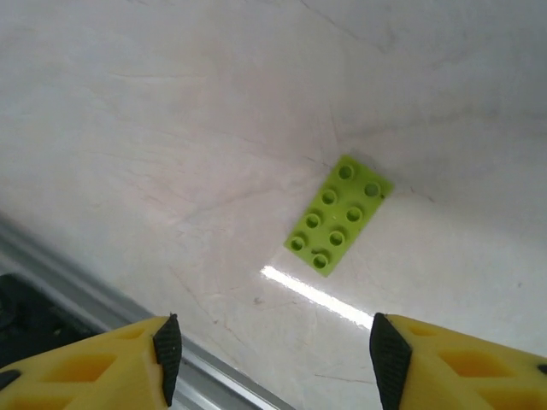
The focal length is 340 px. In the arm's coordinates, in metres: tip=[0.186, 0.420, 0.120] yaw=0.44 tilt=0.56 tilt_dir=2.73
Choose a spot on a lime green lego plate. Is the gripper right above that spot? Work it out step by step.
Lime green lego plate: at (336, 215)
Where the gripper would land: (342, 260)
Error right in the picture ≈ -0.004 m
Error up in the picture ≈ 0.025 m
Picture right, in the arm's axes = (cos(yaw), sin(yaw)) = (cos(0.44), sin(0.44)) = (0.905, 0.426)
Picture up, in the arm's axes = (-sin(yaw), cos(yaw)) = (-0.426, 0.905)
Move = error right × picture right + error up × picture up = -0.004 × (0.905, 0.426) + 0.025 × (-0.426, 0.905) = (-0.014, 0.021) m
New position = tip + move = (0.186, 0.420) + (-0.014, 0.021) = (0.172, 0.441) m
Length of the move = √((-0.014)² + 0.021²) = 0.025 m
Lined up (within 0.02 m)? 0.025 ≥ 0.02, so no
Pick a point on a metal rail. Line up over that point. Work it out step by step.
Metal rail: at (102, 295)
Where the gripper would land: (342, 260)
Error right in the picture ≈ -0.199 m
Error up in the picture ≈ -0.045 m
Picture right, in the arm's axes = (cos(yaw), sin(yaw)) = (cos(0.44), sin(0.44)) = (0.905, 0.426)
Picture up, in the arm's axes = (-sin(yaw), cos(yaw)) = (-0.426, 0.905)
Move = error right × picture right + error up × picture up = -0.199 × (0.905, 0.426) + (-0.045) × (-0.426, 0.905) = (-0.161, -0.125) m
New position = tip + move = (0.186, 0.420) + (-0.161, -0.125) = (0.025, 0.295) m
Length of the move = √((-0.161)² + (-0.125)²) = 0.204 m
Lined up already (within 0.02 m)? 0.204 ≥ 0.02, so no
